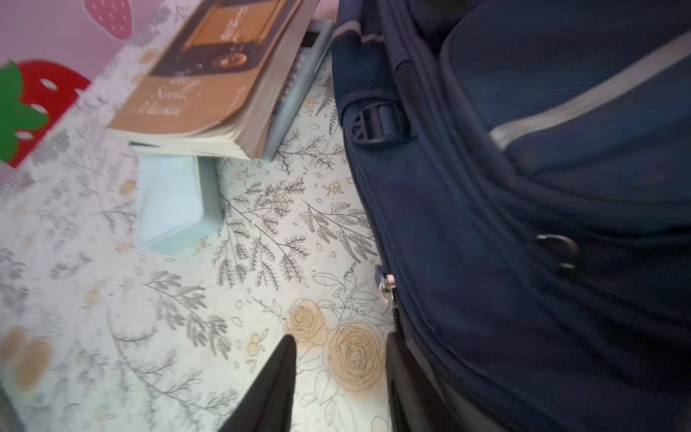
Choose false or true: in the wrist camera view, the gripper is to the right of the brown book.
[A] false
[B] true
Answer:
[B] true
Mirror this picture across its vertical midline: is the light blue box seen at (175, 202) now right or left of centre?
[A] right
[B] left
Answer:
[A] right
